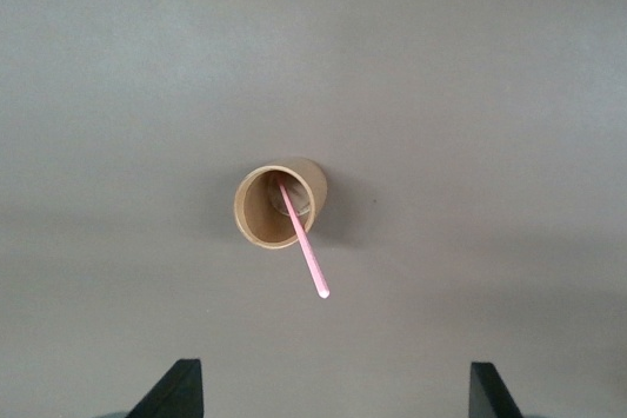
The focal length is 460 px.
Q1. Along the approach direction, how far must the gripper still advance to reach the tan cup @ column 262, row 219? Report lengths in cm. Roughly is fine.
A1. 33 centimeters

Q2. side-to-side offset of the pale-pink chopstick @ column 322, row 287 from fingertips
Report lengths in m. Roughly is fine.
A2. 0.03 meters left

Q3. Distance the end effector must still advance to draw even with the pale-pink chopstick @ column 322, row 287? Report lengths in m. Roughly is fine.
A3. 0.22 meters

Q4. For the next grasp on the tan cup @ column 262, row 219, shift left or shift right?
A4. left

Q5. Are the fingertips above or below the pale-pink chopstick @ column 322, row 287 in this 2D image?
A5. below

